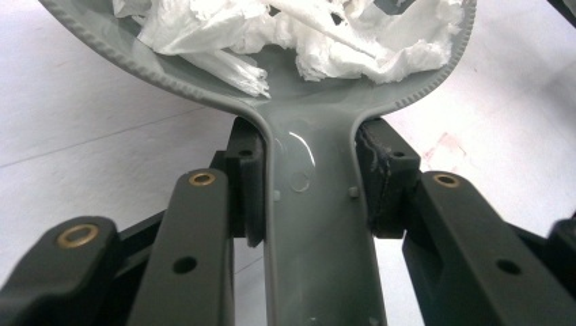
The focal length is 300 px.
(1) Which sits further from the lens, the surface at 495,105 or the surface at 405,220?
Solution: surface at 495,105
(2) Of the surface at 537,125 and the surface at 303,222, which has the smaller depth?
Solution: surface at 303,222
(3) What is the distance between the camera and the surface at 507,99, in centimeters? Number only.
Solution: 28.6
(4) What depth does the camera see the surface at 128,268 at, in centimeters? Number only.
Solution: 6.0
